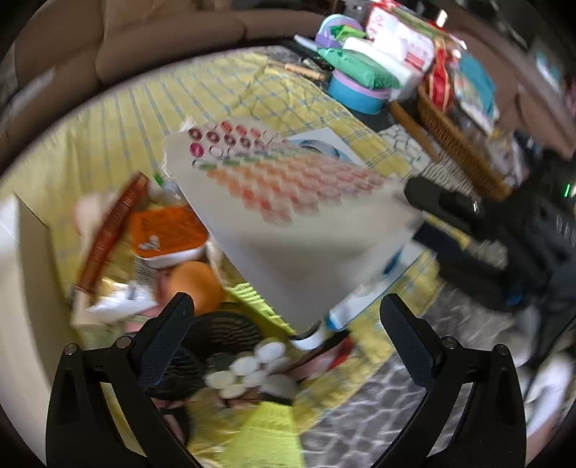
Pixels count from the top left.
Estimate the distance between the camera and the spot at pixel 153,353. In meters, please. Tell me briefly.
Roughly 0.064 m from the viewpoint.
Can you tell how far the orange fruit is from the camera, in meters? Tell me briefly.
Estimated at 0.137 m.
